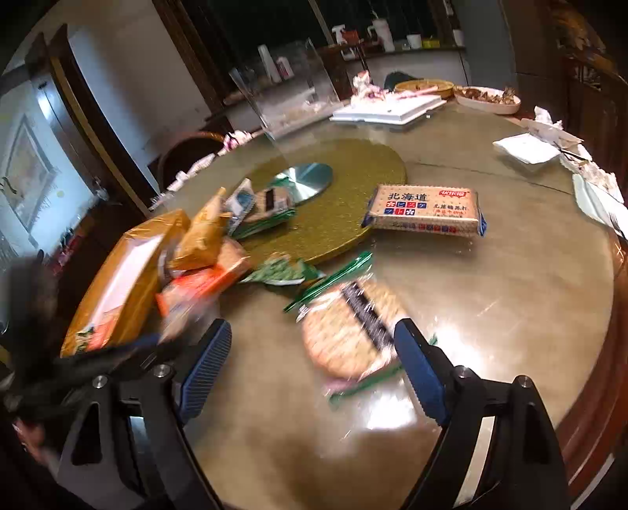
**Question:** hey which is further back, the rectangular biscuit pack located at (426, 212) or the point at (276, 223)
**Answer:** point at (276, 223)

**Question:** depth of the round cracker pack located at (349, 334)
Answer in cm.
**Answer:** 15.7

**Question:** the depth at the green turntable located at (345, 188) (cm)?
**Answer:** 31.5

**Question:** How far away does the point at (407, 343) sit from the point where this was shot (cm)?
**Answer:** 10.0

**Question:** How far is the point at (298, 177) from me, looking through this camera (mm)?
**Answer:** 364

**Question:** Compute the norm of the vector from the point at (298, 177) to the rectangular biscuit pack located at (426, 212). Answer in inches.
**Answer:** 8.9

